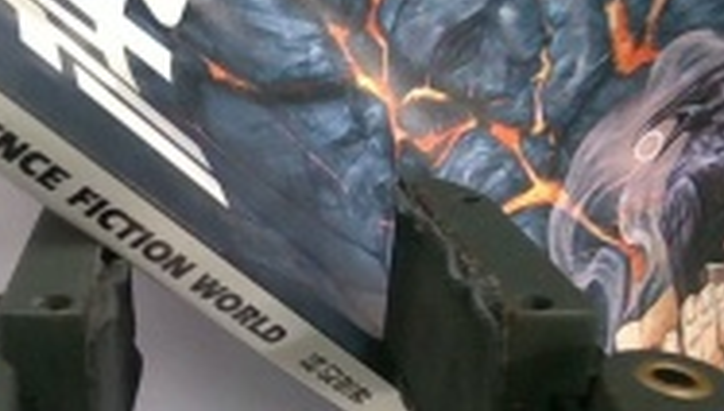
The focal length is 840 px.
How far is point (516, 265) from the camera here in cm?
9.1

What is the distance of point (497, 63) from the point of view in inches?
7.15

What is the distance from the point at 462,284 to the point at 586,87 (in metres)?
0.11

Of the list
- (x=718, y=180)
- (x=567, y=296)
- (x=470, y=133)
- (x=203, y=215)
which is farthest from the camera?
(x=718, y=180)

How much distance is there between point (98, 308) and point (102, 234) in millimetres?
12

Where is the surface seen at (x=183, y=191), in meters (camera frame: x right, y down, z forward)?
(-0.023, -0.002, 0.105)

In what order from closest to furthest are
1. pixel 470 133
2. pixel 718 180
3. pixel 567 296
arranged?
pixel 567 296 < pixel 470 133 < pixel 718 180

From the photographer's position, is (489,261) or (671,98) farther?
(671,98)

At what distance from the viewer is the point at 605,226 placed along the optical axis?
0.647ft

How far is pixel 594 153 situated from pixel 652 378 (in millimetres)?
119

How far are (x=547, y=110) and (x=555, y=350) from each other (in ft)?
0.37

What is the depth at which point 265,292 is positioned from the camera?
0.360 ft

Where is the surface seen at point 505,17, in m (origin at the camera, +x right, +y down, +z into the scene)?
(0.028, -0.037, 0.179)

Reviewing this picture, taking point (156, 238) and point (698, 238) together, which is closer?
point (156, 238)

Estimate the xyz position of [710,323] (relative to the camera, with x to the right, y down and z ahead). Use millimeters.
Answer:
(78, 27, 207)

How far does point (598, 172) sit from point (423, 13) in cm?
5.4

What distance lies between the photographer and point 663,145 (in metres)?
0.20

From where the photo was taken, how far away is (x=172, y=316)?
203 millimetres

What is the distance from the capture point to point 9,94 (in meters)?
0.08

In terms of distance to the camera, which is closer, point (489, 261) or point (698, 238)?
point (489, 261)

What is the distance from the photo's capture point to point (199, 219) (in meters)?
0.10

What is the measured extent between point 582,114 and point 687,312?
5.3cm

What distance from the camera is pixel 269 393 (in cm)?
20.4
